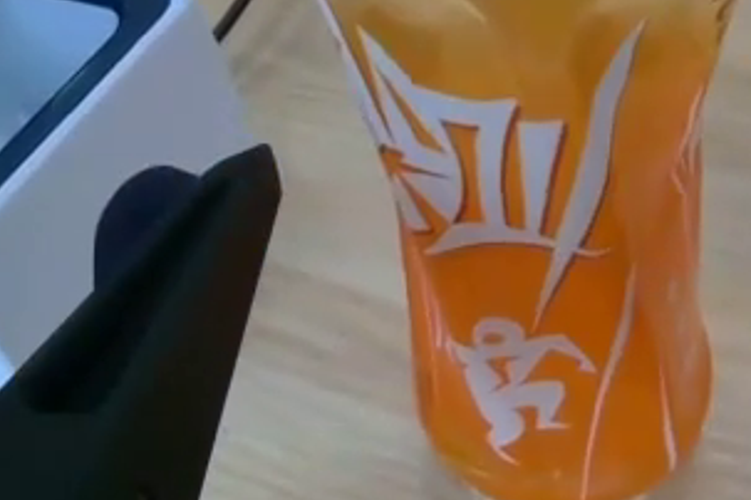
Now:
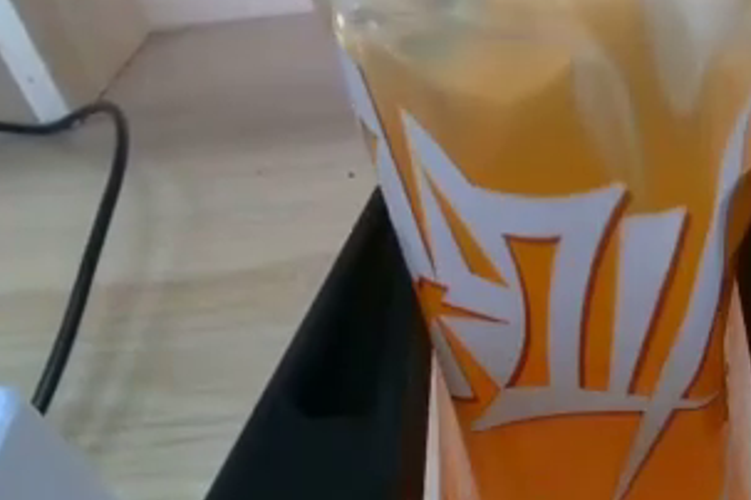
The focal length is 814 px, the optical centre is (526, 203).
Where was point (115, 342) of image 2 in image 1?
[279, 21]
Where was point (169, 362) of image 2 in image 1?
[312, 44]
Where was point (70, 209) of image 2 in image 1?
out of view
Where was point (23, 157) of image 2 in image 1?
out of view
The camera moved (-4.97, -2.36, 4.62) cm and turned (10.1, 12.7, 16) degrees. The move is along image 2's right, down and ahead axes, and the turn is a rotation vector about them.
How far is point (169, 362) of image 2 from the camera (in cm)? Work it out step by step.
In image 1: (312, 44)
Lens distortion: small
Without the rotation = (312, 44) rotated by (-10.1, -12.7, -16) degrees = (90, 277)
Parallax in y = 277 - 362 = -85 px
Pixels from centre = 277 - 203 = 74 px
Depth = (focal length · move down - pixels from centre · move ahead) / parallax = (814 · (-2.36) - 74 · 4.62) / (-85) = (-1921.04 - 341.88) / (-85) = -2262.92 / (-85) = 26.6 cm
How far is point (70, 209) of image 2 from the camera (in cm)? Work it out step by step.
In image 1: out of view, so can't triangulate
Depth ≈ 33.3 cm
